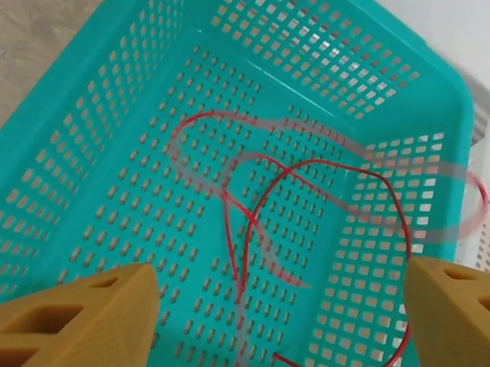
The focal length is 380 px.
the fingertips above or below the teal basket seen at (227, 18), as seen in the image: Below.
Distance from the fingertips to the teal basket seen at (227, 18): 25.9 cm.
